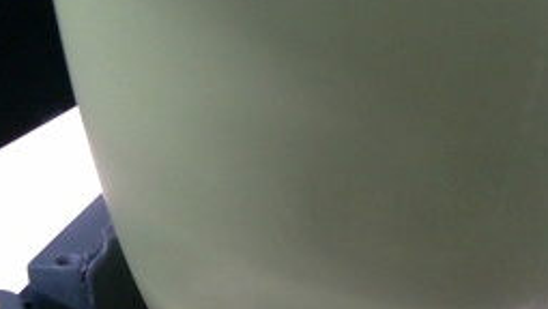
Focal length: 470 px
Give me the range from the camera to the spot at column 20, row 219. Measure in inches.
Its depth is about 14.7 in.
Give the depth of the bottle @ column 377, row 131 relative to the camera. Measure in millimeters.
I'd say 42 mm.
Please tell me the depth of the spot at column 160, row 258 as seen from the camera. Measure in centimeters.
Roughly 6.1 cm.
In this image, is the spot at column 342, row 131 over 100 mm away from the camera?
No
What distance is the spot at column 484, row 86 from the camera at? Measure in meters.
I'd estimate 0.039 m.
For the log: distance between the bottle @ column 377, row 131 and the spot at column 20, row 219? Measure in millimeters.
Roughly 395 mm in a straight line.
